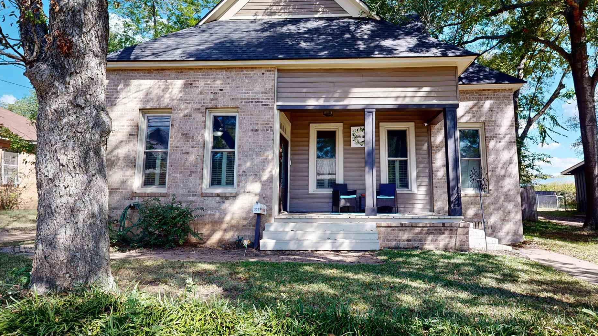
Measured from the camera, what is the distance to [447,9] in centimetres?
1068

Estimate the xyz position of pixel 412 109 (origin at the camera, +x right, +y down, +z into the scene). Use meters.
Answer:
(3.11, -1.62, 9.92)

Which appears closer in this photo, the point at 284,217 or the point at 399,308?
the point at 399,308

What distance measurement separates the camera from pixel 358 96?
9.19 meters

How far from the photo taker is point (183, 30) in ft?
37.1

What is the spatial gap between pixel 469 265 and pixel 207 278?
4542 millimetres

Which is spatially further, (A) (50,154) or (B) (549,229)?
(B) (549,229)

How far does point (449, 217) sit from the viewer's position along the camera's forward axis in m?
8.78

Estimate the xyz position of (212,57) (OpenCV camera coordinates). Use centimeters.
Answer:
(-206, -273, 916)

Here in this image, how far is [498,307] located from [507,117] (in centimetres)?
751

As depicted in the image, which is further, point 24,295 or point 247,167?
point 247,167

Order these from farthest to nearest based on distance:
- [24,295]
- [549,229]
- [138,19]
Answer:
[138,19], [549,229], [24,295]

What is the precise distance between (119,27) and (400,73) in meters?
18.2

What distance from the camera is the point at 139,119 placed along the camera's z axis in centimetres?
959

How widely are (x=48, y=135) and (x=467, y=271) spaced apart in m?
6.29

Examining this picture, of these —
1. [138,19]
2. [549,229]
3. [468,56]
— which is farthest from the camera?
[138,19]

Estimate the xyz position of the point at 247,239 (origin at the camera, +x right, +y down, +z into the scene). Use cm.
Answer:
(-115, 159, 888)

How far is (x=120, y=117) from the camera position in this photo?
9.61 m

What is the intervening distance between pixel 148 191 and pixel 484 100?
30.5ft

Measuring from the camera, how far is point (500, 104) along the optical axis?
10278 mm

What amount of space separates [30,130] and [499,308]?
23136 millimetres

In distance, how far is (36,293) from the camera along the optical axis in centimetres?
417

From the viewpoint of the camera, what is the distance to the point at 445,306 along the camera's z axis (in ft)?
14.4
